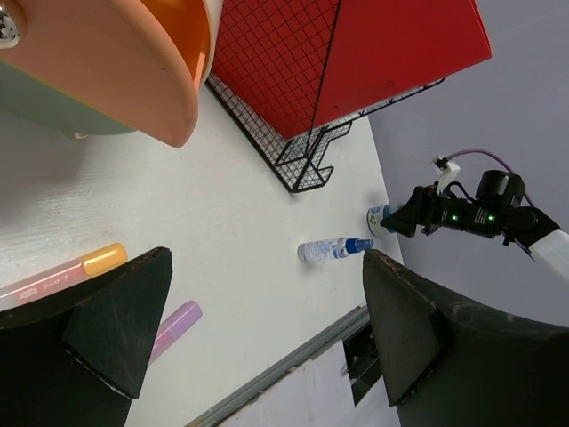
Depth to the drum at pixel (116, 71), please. 171 mm
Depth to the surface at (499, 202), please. 591 mm
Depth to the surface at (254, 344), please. 477 mm
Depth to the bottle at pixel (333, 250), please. 535 mm
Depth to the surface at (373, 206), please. 812 mm
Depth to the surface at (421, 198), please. 658 mm
